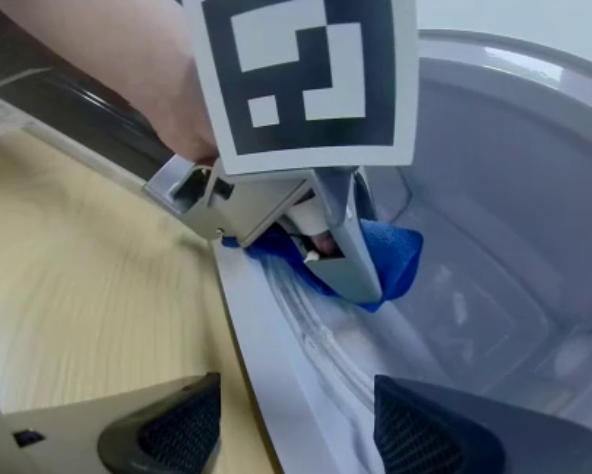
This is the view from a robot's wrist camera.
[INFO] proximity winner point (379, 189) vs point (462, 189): point (462, 189)
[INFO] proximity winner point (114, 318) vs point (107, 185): point (114, 318)
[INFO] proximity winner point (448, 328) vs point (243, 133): point (243, 133)
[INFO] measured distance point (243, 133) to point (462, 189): 11 inches
